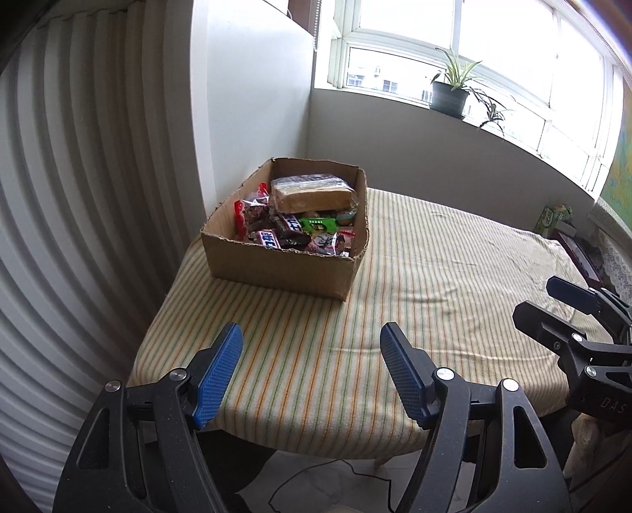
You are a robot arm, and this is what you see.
the wrapped loaf-like block at column 312, row 195 ↔ the table at column 454, row 276 distance (cm)	23
closer one (the potted plant at column 450, row 97, the snacks at column 300, row 229)	snacks
camera range to the cardboard box at column 277, row 268 (cm)	23
the wrapped loaf-like block at column 312, row 195 camera distance (cm)	33
the table at column 454, row 276 camera depth (cm)	30
